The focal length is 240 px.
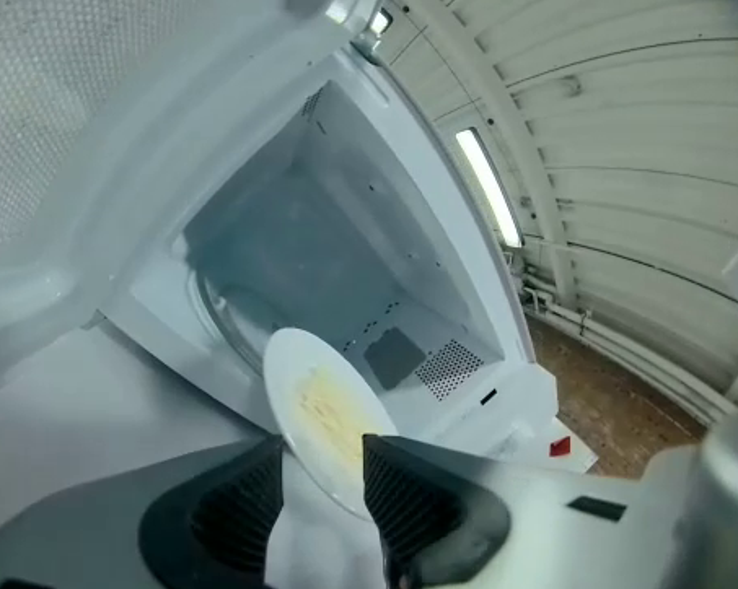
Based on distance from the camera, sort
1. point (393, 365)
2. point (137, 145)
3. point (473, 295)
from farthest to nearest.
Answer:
point (393, 365), point (473, 295), point (137, 145)

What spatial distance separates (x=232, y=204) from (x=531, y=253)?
122.64 inches

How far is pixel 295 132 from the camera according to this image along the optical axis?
205 millimetres

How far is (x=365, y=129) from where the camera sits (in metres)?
0.141

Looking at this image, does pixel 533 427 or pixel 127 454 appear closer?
pixel 127 454

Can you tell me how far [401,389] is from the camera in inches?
11.37

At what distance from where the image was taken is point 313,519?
15.0 centimetres

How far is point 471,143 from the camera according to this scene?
182.0cm

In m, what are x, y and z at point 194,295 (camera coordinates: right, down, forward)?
(-0.140, -0.002, 0.168)

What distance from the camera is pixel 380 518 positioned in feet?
0.243

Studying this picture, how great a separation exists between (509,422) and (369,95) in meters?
0.314

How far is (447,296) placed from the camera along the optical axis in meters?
0.299

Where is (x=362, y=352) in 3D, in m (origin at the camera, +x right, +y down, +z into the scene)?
(-0.009, 0.093, 0.391)

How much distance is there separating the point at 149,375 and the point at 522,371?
35.0cm

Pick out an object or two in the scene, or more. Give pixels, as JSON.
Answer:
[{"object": "plate", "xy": [321, 402]}]

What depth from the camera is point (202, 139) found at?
0.084m

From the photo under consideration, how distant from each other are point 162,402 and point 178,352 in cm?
3.8

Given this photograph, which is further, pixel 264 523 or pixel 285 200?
pixel 285 200
